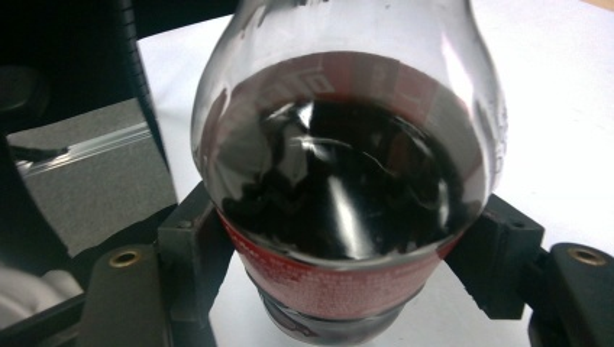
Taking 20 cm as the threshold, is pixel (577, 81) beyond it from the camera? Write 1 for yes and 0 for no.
1
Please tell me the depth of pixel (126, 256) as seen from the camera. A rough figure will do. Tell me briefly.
The camera's distance to pixel (126, 256) comes out to 7 cm.
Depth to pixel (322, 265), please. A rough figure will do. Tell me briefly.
The distance between the lens and pixel (322, 265) is 6 cm.
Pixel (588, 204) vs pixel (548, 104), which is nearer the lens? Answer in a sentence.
In the depth comparison of pixel (588, 204) and pixel (548, 104), the closer one is pixel (588, 204).
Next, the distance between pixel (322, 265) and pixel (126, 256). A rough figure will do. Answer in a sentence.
Measured point to point, pixel (322, 265) and pixel (126, 256) are 4 cm apart.
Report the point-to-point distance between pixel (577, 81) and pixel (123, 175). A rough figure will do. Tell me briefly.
The Euclidean distance from pixel (577, 81) to pixel (123, 175) measures 104 cm.
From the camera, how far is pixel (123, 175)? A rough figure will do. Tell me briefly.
The image puts pixel (123, 175) at a depth of 94 cm.
